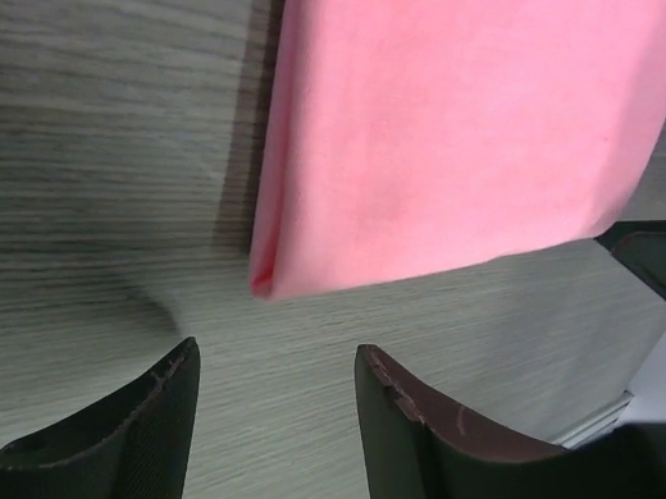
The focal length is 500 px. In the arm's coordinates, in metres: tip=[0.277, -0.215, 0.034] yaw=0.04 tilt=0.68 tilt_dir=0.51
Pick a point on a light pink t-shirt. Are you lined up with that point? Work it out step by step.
Light pink t-shirt: pixel (457, 133)
Going straight down, the gripper lands at: (240, 313)
Error right in the image ~ 0.070 m
Error up in the image ~ 0.052 m
Image right, in the arm's axes = (cos(yaw), sin(yaw)) = (cos(0.04), sin(0.04)) = (0.999, 0.040)
Image up, in the arm's axes = (-sin(yaw), cos(yaw)) = (-0.040, 0.999)
Move = error right * image right + error up * image up = 0.070 * (0.999, 0.040) + 0.052 * (-0.040, 0.999) = (0.068, 0.055) m
New position = tip + move = (0.277, -0.215) + (0.068, 0.055) = (0.345, -0.160) m
Length of the move = sqrt(0.068**2 + 0.055**2) = 0.087 m
Lined up (within 0.02 m)? 0.087 >= 0.02, so no
